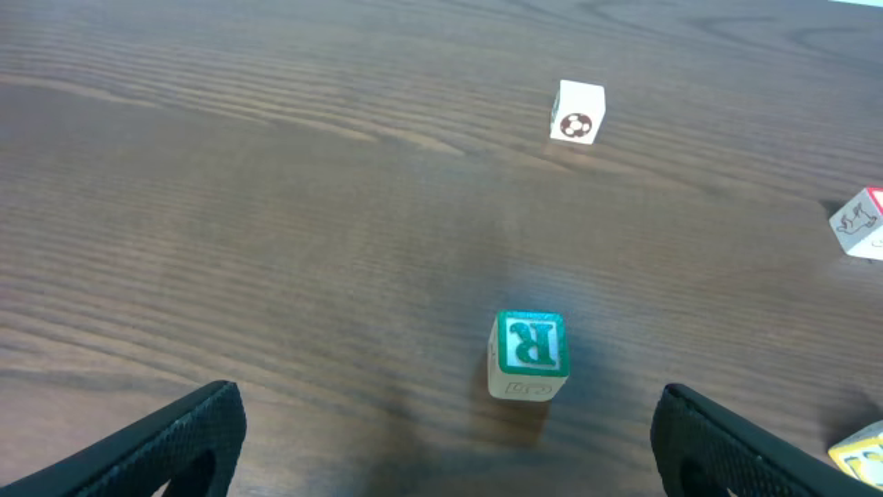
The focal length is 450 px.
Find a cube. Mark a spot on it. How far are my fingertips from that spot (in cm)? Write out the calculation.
Where the fingertips would meet: at (440, 408), depth ≈ 9.5 cm
Cube: at (857, 221), depth ≈ 26.7 cm
Forward = object depth − fingertip depth = 26.7 − 9.5 = 17.2 cm
Right of the fingertips ≈ 24.9 cm
Down from the fingertips ≈ -5.0 cm
Total distance = √(forward² + right² + down²) = √(17.2² + 24.9² + (-5.0)²) = 30.7 cm
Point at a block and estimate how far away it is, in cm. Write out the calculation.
Position in the image: (529, 361)
Opposite edges: (528, 312), (528, 399)
Size in the image = 399 − 312 = 87 px
Physical size ≈ 3.9 cm
Depth = focal length × physical size ÷ size in the image = 450 × 3.9 ÷ 87 = 20.2 cm
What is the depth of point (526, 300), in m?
0.240
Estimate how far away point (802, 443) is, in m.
0.203
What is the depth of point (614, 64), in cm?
38.6
